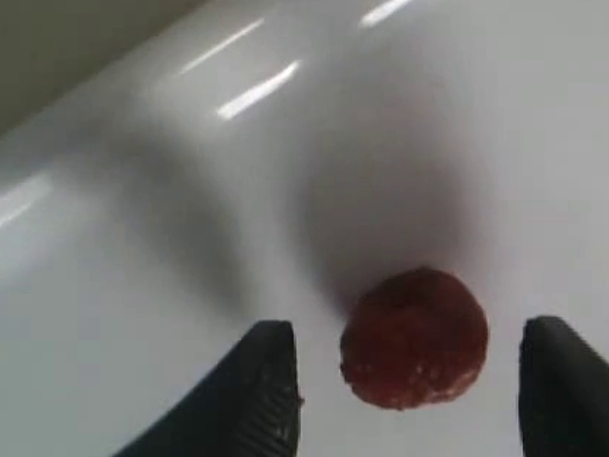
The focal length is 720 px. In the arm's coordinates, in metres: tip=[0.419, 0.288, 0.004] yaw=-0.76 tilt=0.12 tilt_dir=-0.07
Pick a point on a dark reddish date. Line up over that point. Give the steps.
Dark reddish date: pixel (415, 338)
Going straight down, the gripper lands at: (412, 373)
Offset right in the image: about 0.001 m
Offset up in the image: about 0.008 m
Image right, in the arm's axes = (cos(yaw), sin(yaw)) = (cos(-0.76), sin(-0.76)) = (0.725, -0.689)
Image up, in the arm's axes = (-sin(yaw), cos(yaw)) = (0.689, 0.725)
Move = offset right * image right + offset up * image up = 0.001 * (0.725, -0.689) + 0.008 * (0.689, 0.725) = (0.006, 0.005) m
New position = tip + move = (0.419, 0.288) + (0.006, 0.005) = (0.425, 0.293) m
Distance to move = sqrt(0.006^2 + 0.005^2) = 0.008 m
Lined up before the move (within 0.02 m)? 0.008 < 0.02, so yes
